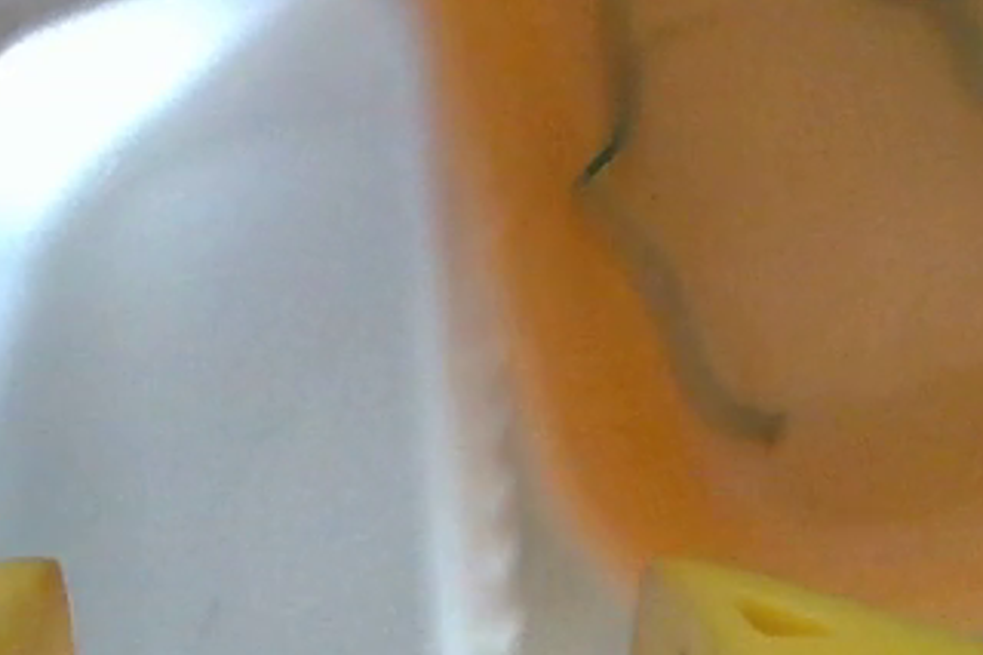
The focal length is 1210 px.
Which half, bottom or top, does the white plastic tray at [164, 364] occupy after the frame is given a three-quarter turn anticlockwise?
Top

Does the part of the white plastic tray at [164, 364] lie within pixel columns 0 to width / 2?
Yes

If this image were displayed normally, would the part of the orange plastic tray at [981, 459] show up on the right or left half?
Right

